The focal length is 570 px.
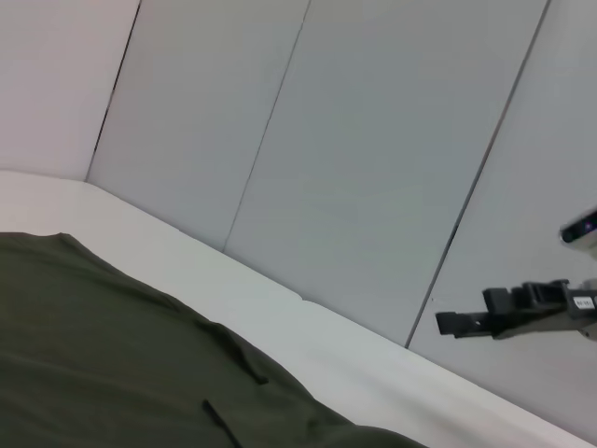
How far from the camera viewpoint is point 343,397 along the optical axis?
62.3 cm

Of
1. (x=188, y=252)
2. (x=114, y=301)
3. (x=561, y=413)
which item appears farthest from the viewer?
(x=188, y=252)

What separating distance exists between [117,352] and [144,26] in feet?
2.706

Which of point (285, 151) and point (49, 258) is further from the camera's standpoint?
point (285, 151)

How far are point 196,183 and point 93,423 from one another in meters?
0.725

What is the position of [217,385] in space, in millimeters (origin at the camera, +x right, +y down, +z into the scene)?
(-70, 148, 536)

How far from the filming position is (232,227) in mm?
1059

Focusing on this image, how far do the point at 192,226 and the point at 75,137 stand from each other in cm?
30.6

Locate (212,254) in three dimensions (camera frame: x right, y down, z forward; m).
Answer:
(-0.145, 0.048, 1.032)

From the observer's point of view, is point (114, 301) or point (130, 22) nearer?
point (114, 301)

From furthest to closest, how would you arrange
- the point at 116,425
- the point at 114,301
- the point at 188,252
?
the point at 188,252
the point at 114,301
the point at 116,425

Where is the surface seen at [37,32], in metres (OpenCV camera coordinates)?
(-0.449, -0.346, 1.014)

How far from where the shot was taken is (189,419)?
1.505 ft

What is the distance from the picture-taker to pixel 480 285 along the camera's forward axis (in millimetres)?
853

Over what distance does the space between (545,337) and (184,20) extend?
85.0 cm

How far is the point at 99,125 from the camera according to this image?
1.187 metres

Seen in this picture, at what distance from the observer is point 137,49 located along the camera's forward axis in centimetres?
115.9

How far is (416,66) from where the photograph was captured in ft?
2.963

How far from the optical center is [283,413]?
1.717 ft

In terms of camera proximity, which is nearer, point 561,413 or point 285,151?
point 561,413

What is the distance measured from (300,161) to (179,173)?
265 millimetres

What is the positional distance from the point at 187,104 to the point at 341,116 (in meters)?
0.327

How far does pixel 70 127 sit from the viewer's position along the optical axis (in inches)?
44.70
